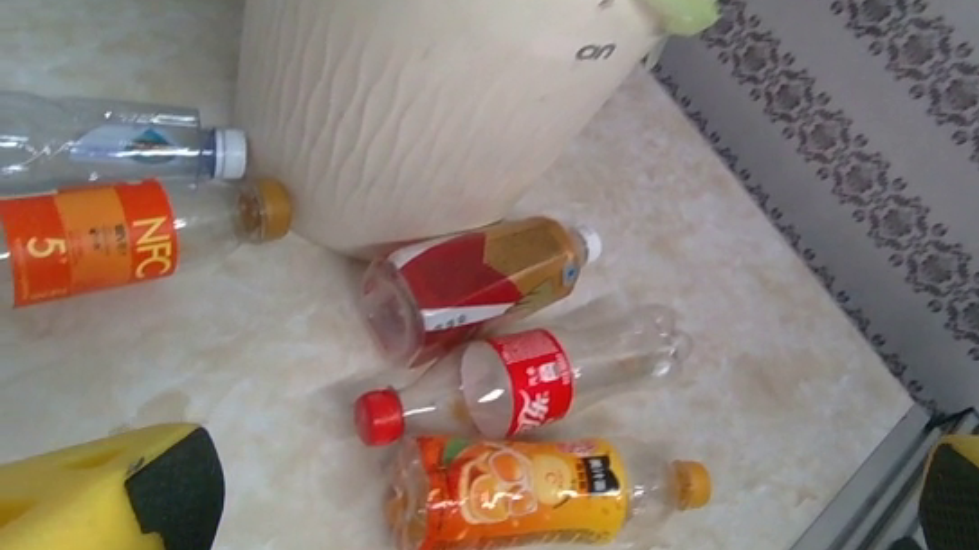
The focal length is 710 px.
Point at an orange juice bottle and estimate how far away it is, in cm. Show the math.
Location: (462, 496)
Edge pixels: (547, 442), (547, 541)
Span in the image = 541 − 442 = 99 px
True span ≈ 5.3 cm
Depth = focal length × true span / span in the image = 710 × 5.3 / 99 = 38.0 cm
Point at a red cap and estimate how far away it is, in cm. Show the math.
Location: (379, 408)
Edge pixels: (379, 390), (379, 444)
Span in the image = 444 − 390 = 54 px
True span ≈ 2.9 cm
Depth = focal length × true span / span in the image = 710 × 2.9 / 54 = 38.1 cm
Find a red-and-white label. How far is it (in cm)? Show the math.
Location: (534, 357)
Edge pixels: (525, 332), (544, 424)
Span in the image = √((544 − 525)² + (424 − 332)²) = 94 px
True span ≈ 5.7 cm
Depth = focal length × true span / span in the image = 710 × 5.7 / 94 = 43.1 cm
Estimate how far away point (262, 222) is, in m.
0.437
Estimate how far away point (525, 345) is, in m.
0.443
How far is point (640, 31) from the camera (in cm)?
36.0
